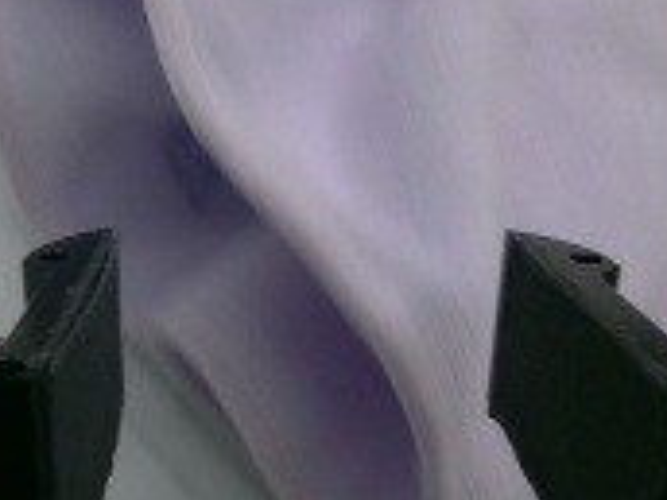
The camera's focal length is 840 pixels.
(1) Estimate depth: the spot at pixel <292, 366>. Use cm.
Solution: 14.5cm
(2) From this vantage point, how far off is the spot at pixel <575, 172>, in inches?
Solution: 8.5in
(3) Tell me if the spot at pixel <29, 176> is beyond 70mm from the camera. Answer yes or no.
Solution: Yes
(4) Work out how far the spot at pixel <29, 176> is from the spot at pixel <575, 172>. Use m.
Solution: 0.131m
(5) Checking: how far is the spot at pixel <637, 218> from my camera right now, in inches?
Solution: 8.4in
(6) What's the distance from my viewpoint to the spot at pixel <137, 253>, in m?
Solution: 0.169m
